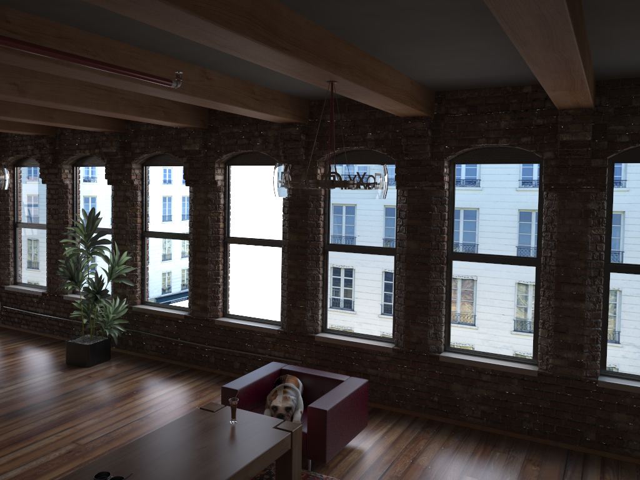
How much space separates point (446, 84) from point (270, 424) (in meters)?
3.39

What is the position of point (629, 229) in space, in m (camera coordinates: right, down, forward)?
(2.83, 0.14, 5.06)

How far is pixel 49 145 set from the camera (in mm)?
8331

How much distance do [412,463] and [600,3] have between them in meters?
3.86

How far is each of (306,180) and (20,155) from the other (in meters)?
7.16

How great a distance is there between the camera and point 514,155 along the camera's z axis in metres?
5.48

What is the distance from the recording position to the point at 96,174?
836 centimetres

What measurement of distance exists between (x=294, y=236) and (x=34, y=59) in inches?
145

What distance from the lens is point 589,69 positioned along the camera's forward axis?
3845mm

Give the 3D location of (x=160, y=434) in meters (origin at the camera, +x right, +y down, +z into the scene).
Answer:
(-1.17, 1.62, 4.07)

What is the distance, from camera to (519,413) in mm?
5371

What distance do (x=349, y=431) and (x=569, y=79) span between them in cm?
335

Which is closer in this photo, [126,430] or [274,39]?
[274,39]

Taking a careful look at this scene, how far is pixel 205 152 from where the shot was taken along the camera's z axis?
7.02 metres

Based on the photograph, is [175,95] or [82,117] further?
[82,117]

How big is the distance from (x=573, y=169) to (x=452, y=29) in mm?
2280

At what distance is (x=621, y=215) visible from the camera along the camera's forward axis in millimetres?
5084

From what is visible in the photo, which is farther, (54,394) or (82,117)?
(82,117)

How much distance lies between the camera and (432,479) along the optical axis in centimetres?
456

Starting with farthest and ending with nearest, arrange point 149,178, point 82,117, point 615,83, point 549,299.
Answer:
point 149,178, point 82,117, point 549,299, point 615,83

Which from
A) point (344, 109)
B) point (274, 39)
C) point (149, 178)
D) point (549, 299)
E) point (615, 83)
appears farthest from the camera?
point (149, 178)

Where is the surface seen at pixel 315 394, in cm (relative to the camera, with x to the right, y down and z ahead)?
(-4, 171, 526)

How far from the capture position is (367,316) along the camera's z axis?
6.29 metres
